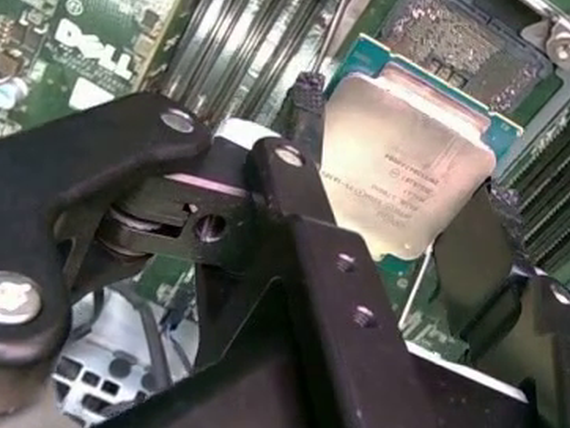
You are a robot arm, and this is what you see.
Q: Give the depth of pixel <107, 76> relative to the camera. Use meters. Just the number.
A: 0.217
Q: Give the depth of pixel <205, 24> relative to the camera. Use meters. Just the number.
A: 0.197
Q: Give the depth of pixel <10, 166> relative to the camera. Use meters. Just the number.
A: 0.081
